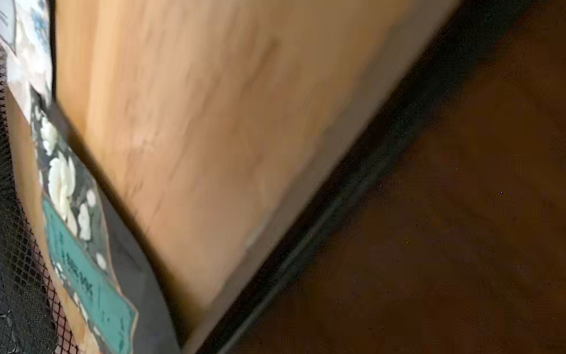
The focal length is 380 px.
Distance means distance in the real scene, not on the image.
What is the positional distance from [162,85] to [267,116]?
0.024 metres

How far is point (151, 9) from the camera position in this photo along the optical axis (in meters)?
0.060

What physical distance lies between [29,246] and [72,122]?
0.259 m

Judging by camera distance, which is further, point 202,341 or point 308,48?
point 202,341

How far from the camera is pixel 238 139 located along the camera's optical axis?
2.22 inches

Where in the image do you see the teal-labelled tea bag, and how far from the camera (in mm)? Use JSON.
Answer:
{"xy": [89, 258], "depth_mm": 104}

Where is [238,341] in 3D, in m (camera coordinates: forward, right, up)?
(0.084, -0.010, -0.033)

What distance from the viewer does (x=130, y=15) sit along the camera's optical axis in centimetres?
6.5

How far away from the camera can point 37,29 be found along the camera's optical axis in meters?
0.094

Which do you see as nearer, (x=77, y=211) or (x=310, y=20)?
(x=310, y=20)

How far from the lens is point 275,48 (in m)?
0.048

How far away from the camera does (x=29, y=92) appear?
0.116 m

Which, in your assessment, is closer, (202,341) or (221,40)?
(221,40)

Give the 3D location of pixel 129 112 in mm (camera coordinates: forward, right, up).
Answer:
(75, -32, 13)

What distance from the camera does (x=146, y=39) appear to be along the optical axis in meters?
0.064

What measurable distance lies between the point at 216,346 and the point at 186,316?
0.034 feet

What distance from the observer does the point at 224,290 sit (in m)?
0.073

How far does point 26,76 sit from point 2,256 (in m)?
0.238
